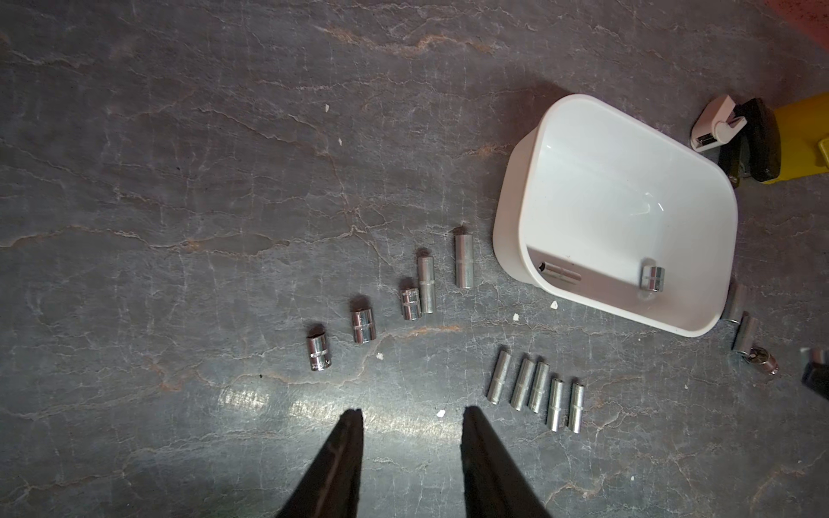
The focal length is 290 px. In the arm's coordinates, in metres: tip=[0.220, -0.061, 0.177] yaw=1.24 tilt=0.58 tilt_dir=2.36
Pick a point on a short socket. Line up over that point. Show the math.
Short socket: at (361, 317)
Spot straight below the gripper: (362, 330)
Gap right in the image ≈ -0.002 m
Gap up in the image ≈ 0.011 m
Image right, in the arm's axes = (cos(yaw), sin(yaw)) = (cos(1.24), sin(1.24)) = (0.325, 0.946)
Image up, in the arm's axes = (-sin(yaw), cos(yaw)) = (-0.946, 0.325)
Move = gap right * image right + gap up * image up = -0.002 * (0.325, 0.946) + 0.011 * (-0.946, 0.325) = (-0.011, 0.002) m
Target = tip + move = (0.220, -0.061) + (-0.011, 0.002) = (0.209, -0.059) m
Length of the move = sqrt((-0.011)^2 + 0.002^2) = 0.011 m
Lined up already (within 0.02 m)? 0.011 < 0.02, so yes
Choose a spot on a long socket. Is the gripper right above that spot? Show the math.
Long socket: at (502, 365)
Spot straight below the gripper: (362, 330)
Gap right in the image ≈ 0.137 m
Gap up in the image ≈ -0.041 m
Image right, in the arm's axes = (cos(yaw), sin(yaw)) = (cos(1.24), sin(1.24)) = (0.325, 0.946)
Image up, in the arm's axes = (-sin(yaw), cos(yaw)) = (-0.946, 0.325)
Move = gap right * image right + gap up * image up = 0.137 * (0.325, 0.946) + (-0.041) * (-0.946, 0.325) = (0.083, 0.116) m
Target = tip + move = (0.220, -0.061) + (0.083, 0.116) = (0.303, 0.055) m
Length of the move = sqrt(0.083^2 + 0.116^2) = 0.143 m
Lined up (within 0.02 m)? 0.143 >= 0.02, so no
